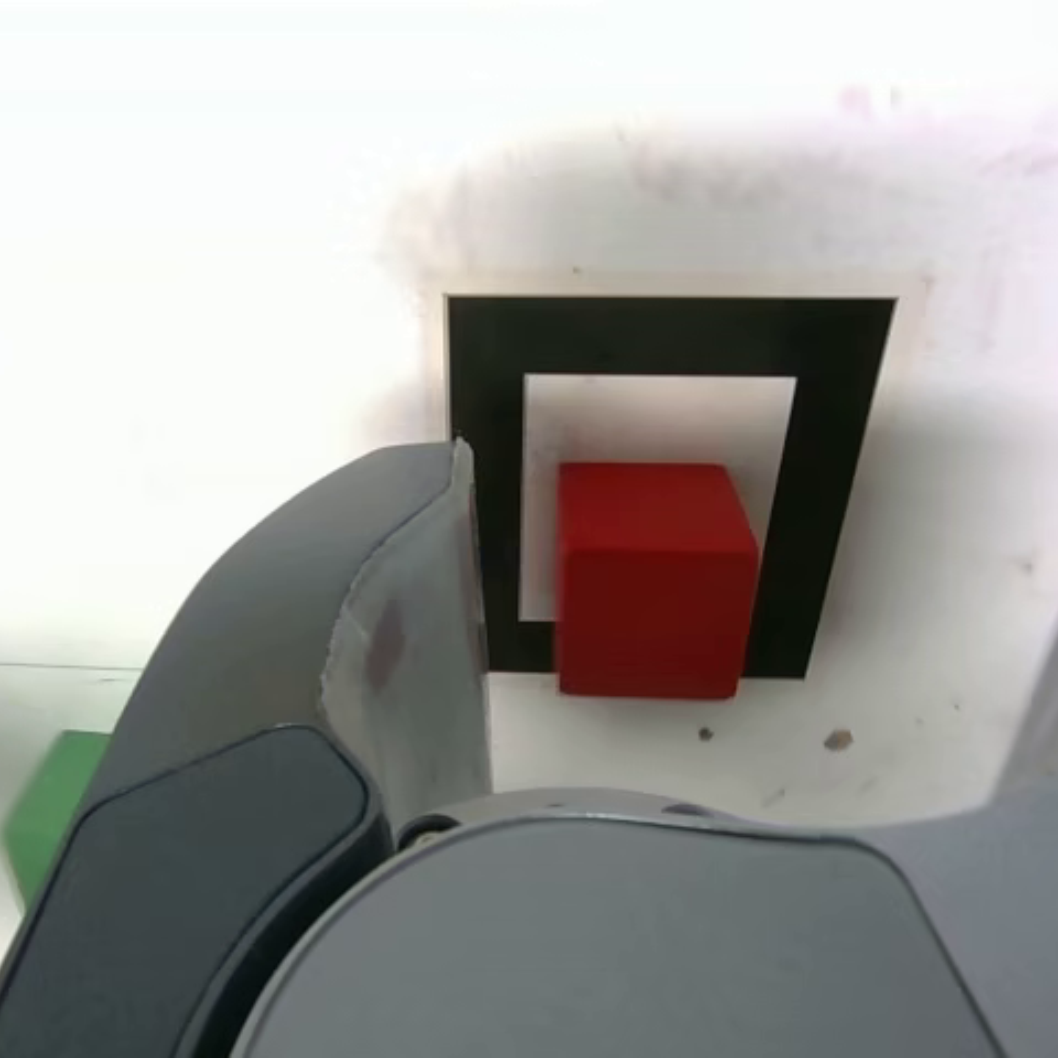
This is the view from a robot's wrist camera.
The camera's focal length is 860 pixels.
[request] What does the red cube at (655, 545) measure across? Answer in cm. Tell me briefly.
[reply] Measured across, the red cube at (655, 545) comes to 4.1cm.
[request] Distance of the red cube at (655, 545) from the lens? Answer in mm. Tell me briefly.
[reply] Relative to the camera, the red cube at (655, 545) sits at a depth of 177mm.
